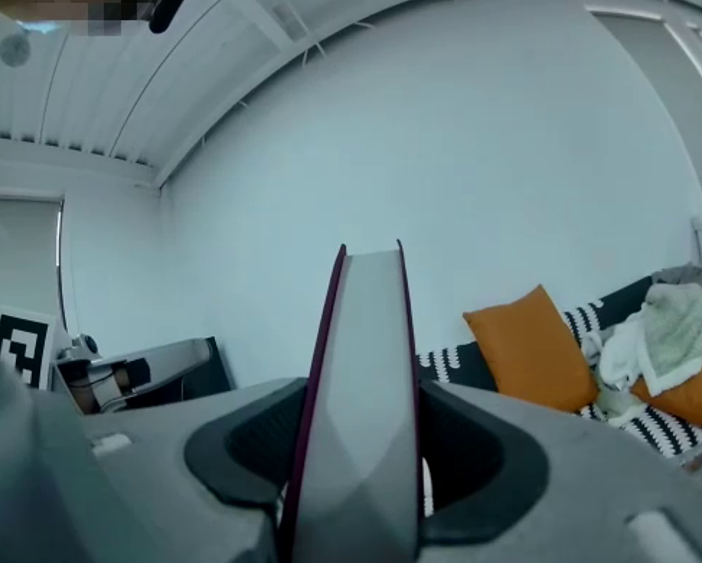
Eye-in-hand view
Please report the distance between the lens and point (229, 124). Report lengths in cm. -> 138.5cm.
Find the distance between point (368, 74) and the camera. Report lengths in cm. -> 95.0cm.
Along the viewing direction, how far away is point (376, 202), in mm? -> 1004mm.
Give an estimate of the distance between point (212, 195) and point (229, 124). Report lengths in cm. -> 59.5cm.
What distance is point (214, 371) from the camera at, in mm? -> 1371mm.
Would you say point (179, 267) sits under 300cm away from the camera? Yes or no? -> Yes.
